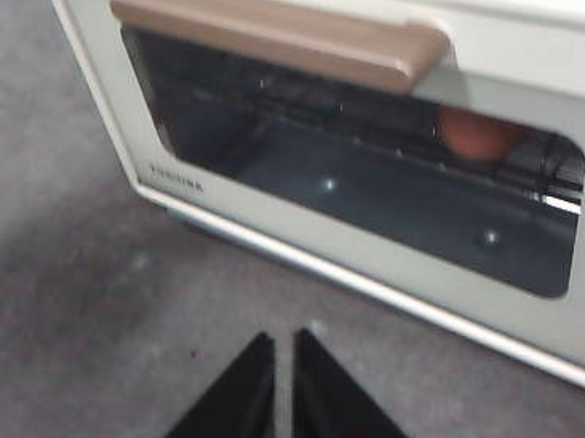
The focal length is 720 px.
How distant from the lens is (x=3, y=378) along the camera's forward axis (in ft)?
1.30

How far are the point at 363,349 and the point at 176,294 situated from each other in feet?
0.38

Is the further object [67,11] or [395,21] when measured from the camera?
[67,11]

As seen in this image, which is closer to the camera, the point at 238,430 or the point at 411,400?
the point at 238,430

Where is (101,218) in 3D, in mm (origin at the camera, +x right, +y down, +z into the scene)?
(-127, -1, 476)

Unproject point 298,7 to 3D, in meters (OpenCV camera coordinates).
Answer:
(0.002, -0.077, 0.256)

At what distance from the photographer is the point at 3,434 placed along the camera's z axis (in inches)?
14.64

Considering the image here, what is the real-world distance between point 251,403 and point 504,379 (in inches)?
11.20

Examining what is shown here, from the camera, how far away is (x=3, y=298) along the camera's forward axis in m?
0.44

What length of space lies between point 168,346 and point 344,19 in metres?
0.22

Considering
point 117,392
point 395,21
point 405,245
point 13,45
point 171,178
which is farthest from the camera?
point 13,45

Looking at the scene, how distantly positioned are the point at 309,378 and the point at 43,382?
32.5 centimetres

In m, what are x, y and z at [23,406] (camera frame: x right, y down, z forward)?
(-0.141, 0.098, 0.381)

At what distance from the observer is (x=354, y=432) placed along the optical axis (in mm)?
87

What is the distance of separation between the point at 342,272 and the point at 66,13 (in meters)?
0.19

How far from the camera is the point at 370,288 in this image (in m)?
0.37

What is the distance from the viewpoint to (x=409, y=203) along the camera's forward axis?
1.261ft

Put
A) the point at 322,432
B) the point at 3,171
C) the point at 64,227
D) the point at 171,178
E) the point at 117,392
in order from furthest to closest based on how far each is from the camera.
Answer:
1. the point at 3,171
2. the point at 64,227
3. the point at 171,178
4. the point at 117,392
5. the point at 322,432

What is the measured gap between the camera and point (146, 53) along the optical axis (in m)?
0.37

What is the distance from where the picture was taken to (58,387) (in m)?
0.39

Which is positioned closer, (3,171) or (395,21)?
(395,21)

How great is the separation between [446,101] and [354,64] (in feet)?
0.14

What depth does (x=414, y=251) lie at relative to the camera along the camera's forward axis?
1.082 feet
